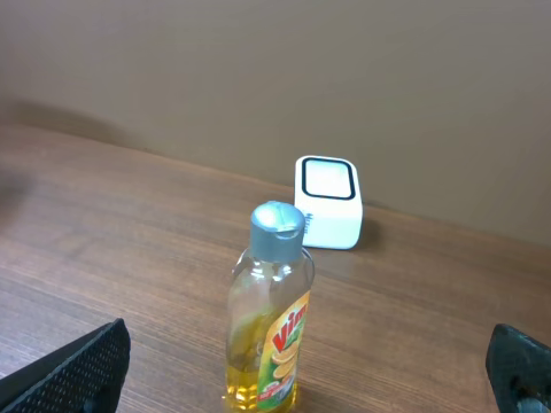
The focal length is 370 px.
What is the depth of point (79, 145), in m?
0.722
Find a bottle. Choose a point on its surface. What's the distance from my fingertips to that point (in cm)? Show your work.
Where the fingertips would meet: at (307, 342), depth ≈ 9.5 cm
Bottle: at (274, 267), depth ≈ 21.0 cm
Ahead = object depth − fingertip depth = 21.0 − 9.5 = 11.5 cm
Right of the fingertips ≈ -1.9 cm
Down from the fingertips ≈ 0.0 cm
Straight-line distance = √(ahead² + right² + down²) = √(11.5² + (-1.9)² + 0.0²) = 11.7 cm
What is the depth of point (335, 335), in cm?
35.6
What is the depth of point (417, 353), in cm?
34.8
